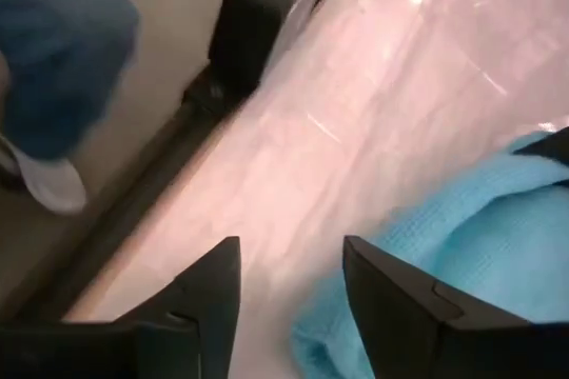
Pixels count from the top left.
How far is the cloth at x=496, y=236 from my fingertips? (Unit: centimeters) Digits only.
Answer:
14.0
